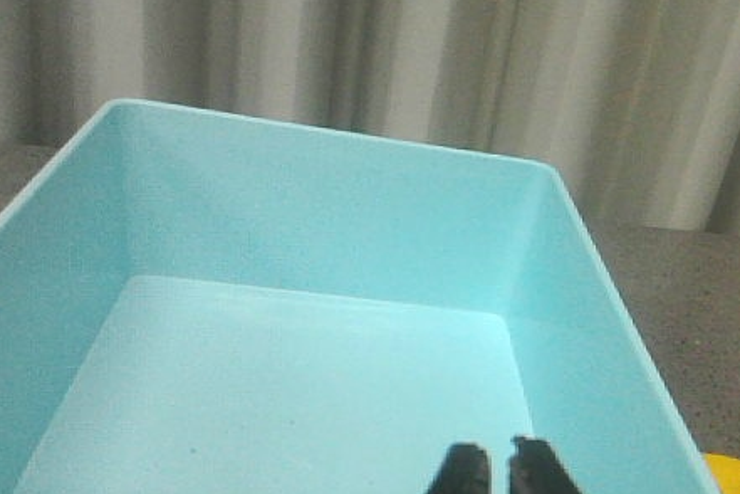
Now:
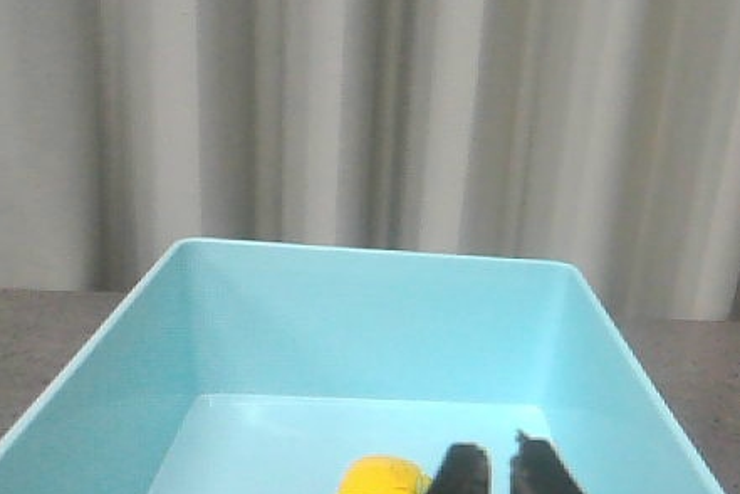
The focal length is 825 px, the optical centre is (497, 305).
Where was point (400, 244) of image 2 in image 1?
[364, 127]
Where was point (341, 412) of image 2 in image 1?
[290, 306]
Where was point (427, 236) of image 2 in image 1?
[394, 120]
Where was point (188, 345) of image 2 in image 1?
[122, 220]
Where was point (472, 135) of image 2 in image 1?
[453, 5]
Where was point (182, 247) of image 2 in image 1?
[114, 109]
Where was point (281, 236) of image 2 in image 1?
[233, 105]
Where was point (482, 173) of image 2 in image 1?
[461, 51]
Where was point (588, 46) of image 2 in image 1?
out of view
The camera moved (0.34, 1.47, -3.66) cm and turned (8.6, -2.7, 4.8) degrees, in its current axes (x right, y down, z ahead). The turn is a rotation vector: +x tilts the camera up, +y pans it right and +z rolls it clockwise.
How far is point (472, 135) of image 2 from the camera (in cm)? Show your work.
In image 1: (453, 5)
Lens distortion: small
Without the rotation = (453, 5) rotated by (-8.6, 2.7, -4.8) degrees = (474, 142)
Shift in y = 142 − 135 = 7 px, too small to triangulate
Estimated depth ≈ 63.7 cm
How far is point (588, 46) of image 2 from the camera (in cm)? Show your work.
In image 1: out of view, so can't triangulate
Estimated depth ≈ 65.0 cm
